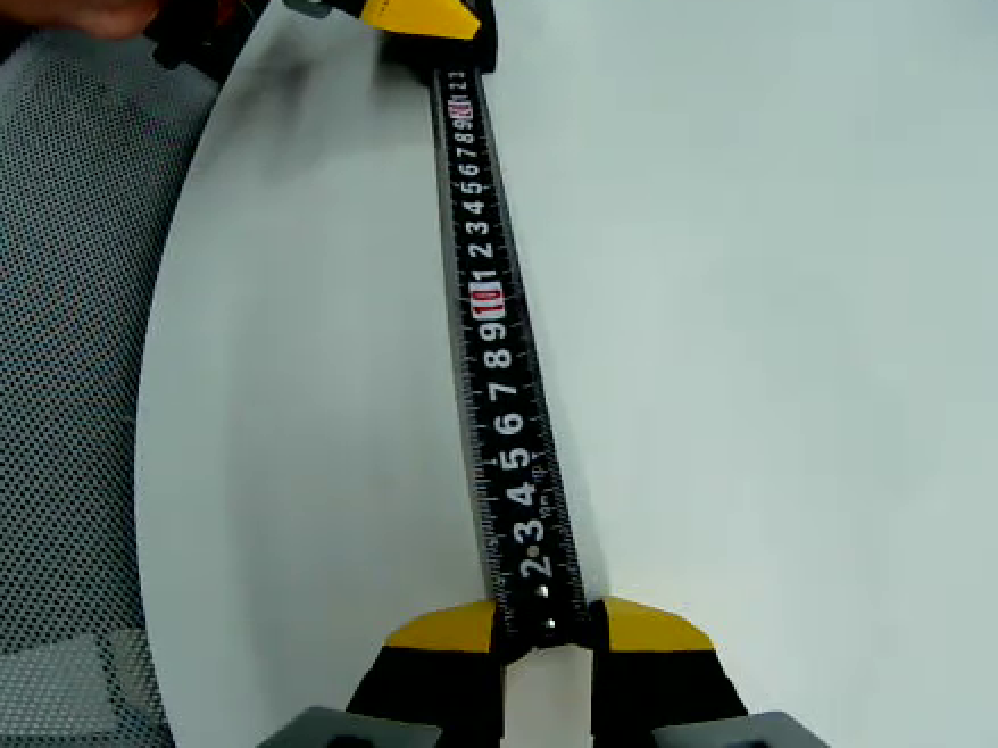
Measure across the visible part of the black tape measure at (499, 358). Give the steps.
True size ≈ 2.1 cm
Opposite edges: (457, 367), (535, 351)
Size in the image = √((535 - 457)² + (367 - 351)²) = 80 px
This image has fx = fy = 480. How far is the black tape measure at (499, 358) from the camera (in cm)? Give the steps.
Distance from the camera = focal length · true size / size in the image = 480 · 2.1 / 80 = 12.6 cm
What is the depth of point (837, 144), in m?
0.181
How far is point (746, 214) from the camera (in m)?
0.168
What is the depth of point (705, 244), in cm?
16.4
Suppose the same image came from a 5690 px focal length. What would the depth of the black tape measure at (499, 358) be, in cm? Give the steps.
Distance from the camera = focal length · true size / size in the image = 5690 · 2.1 / 80 = 149.4 cm
